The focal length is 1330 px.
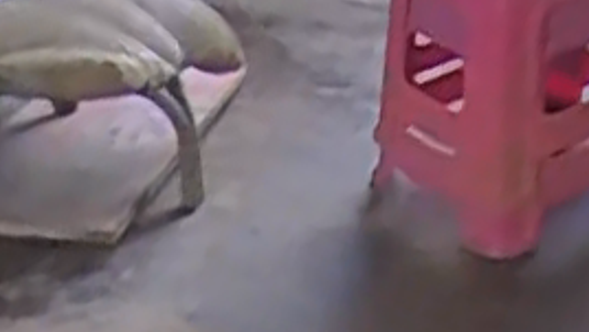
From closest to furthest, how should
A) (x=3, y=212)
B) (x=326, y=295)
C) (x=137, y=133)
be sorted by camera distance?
(x=326, y=295) < (x=3, y=212) < (x=137, y=133)

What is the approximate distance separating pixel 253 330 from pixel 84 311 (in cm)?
23.6

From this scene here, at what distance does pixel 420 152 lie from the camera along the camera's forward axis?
5.915 feet

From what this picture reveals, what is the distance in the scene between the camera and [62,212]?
179.7 centimetres

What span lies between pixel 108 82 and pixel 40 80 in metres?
0.08

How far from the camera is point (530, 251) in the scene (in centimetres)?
174.1

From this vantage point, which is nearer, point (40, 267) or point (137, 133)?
point (40, 267)

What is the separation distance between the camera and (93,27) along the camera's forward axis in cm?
184.7

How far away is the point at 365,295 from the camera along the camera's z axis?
1.63 meters

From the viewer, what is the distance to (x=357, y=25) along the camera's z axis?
7.745ft

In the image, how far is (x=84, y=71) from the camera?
66.52 inches

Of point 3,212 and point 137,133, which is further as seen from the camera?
point 137,133

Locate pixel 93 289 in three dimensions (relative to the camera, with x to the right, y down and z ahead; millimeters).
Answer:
(-252, 155, 1708)

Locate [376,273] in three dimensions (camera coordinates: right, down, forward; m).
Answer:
(0.102, 0.134, 1.647)

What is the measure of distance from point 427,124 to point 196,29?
0.37 meters

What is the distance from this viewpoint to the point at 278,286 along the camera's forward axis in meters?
1.66

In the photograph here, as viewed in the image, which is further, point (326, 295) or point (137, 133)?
point (137, 133)

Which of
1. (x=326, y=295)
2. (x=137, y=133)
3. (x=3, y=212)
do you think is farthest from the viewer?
(x=137, y=133)

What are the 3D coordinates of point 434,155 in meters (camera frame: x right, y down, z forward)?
(0.184, -0.015, 1.744)

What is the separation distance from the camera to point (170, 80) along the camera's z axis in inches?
71.23

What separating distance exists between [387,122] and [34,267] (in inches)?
20.61

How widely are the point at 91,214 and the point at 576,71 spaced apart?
0.76 m

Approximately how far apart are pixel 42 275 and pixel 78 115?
385 millimetres
